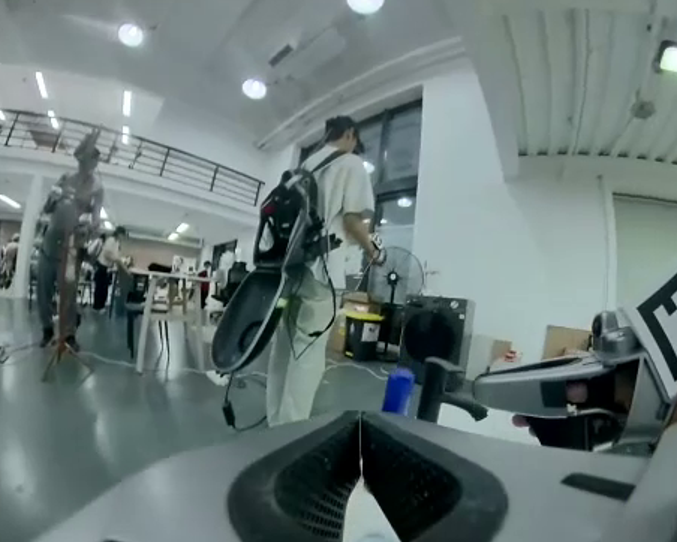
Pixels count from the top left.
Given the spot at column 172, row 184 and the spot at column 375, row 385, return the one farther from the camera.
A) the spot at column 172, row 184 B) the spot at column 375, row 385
A
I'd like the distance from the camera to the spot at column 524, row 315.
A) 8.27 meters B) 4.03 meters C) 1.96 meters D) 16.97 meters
C
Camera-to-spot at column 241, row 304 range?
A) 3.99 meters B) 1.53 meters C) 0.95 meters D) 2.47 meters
C
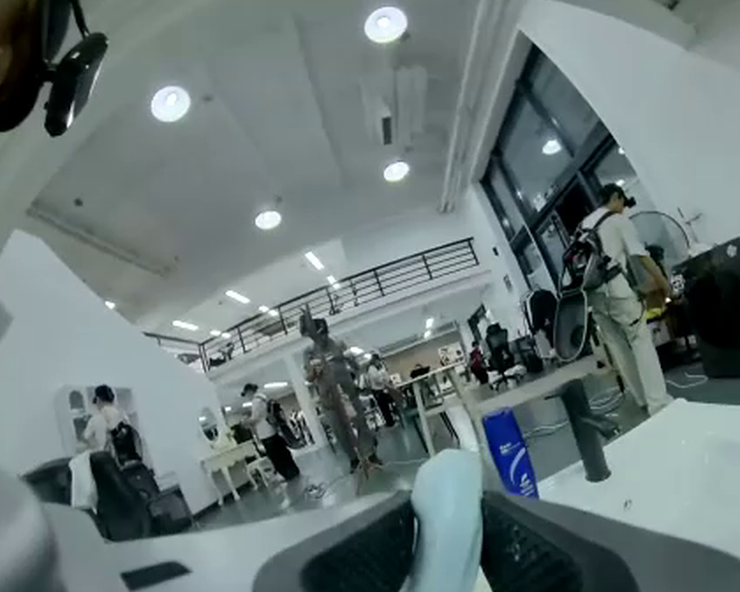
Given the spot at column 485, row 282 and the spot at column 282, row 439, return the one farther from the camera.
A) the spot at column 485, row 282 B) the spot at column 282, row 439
A
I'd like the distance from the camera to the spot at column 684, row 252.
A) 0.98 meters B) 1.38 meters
B
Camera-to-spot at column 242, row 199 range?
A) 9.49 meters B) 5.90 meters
B
